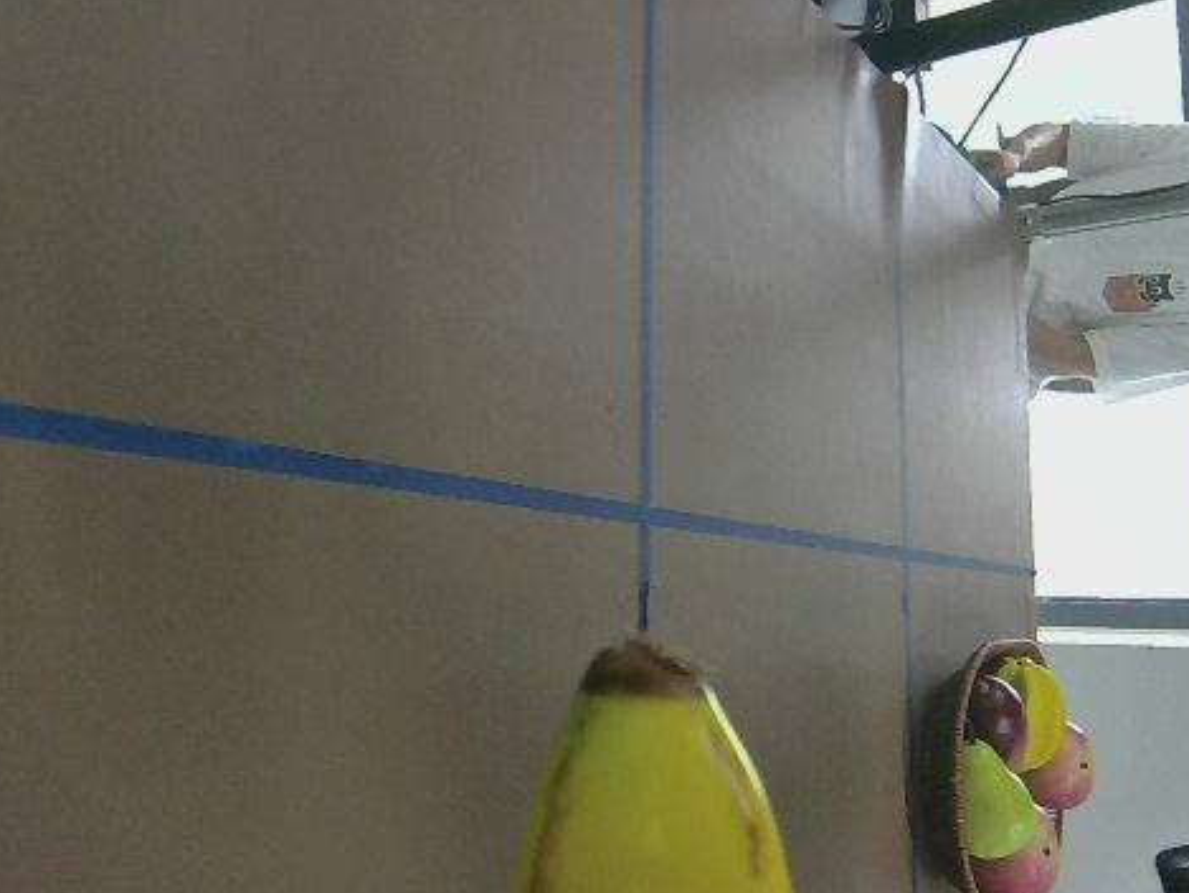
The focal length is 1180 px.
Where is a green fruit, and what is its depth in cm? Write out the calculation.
Position in the image: (1000, 808)
Edges: (1000, 757), (1000, 856)
Apparent span = 856 - 757 = 99 px
True span ≈ 7.3 cm
Depth = focal length × true span / apparent span = 1180 × 7.3 / 99 = 87.0 cm
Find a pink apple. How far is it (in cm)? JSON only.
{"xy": [1020, 876], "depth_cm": 93.6}
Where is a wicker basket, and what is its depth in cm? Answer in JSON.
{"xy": [949, 706], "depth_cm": 95.3}
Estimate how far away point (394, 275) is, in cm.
48.7
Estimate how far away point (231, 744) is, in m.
0.406
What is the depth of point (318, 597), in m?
0.441
